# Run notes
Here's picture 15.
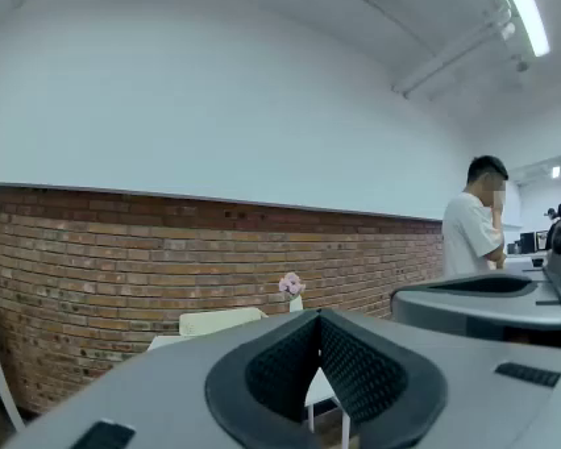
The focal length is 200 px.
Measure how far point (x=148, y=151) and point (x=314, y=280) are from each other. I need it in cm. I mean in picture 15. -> 112.3
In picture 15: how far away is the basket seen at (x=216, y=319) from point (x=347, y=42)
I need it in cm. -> 242.6
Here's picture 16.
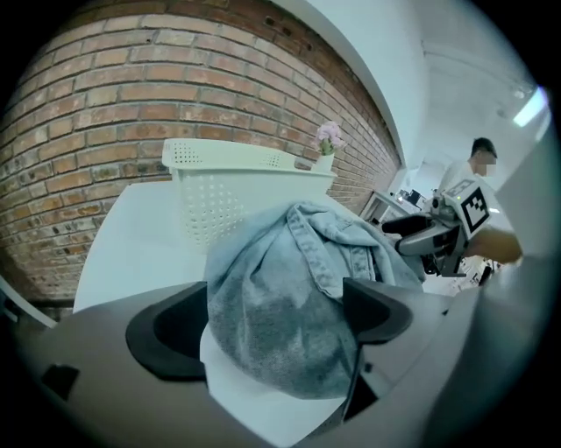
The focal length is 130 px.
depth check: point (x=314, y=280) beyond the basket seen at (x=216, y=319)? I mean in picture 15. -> yes
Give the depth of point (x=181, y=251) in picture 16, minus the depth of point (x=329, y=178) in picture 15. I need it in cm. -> -98.0
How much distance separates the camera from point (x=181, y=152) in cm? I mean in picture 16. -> 25.1
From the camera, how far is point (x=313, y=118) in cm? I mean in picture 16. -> 51.7
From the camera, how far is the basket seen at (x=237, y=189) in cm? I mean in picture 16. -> 15.4
